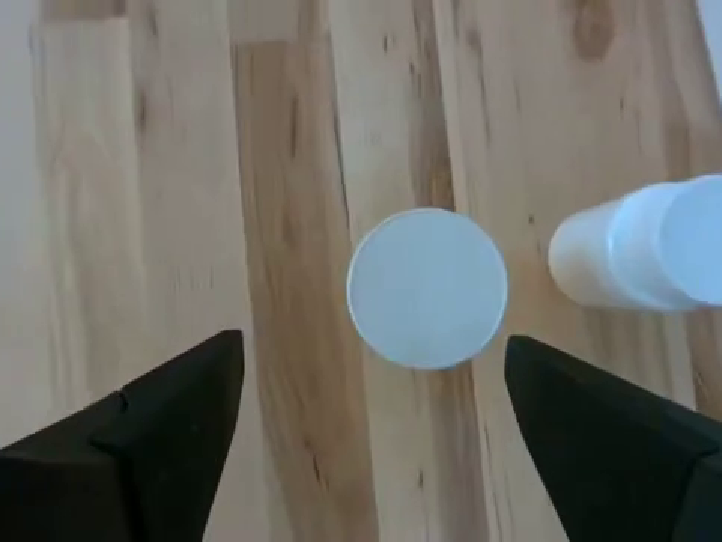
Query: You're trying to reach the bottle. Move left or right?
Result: Right.
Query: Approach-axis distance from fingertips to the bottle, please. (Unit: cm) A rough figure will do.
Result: Approximately 3 centimeters.
